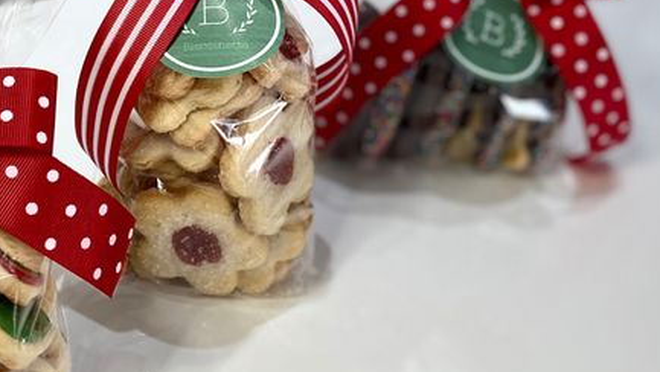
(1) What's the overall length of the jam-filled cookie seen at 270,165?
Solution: About 43 mm.
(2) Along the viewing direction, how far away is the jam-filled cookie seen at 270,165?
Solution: Its depth is about 653 mm.
